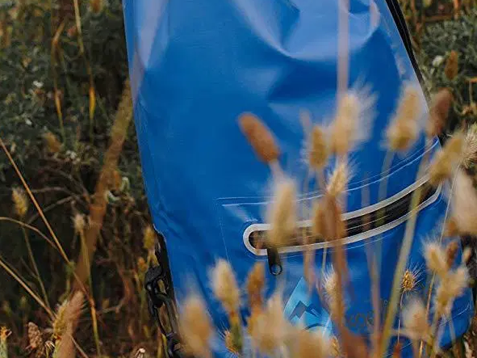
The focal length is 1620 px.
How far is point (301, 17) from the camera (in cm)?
154.7
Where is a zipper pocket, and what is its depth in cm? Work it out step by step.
Location: (350, 221)
Edge pixels: (251, 250), (440, 195)
Size in the image = √((440 - 251)² + (250 - 195)²) = 197 px
Actual size ≈ 18.5 cm
Depth = focal length · actual size / size in the image = 1620 · 18.5 / 197 = 152.1 cm
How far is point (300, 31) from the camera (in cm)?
153.8
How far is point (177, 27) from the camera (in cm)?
157.4
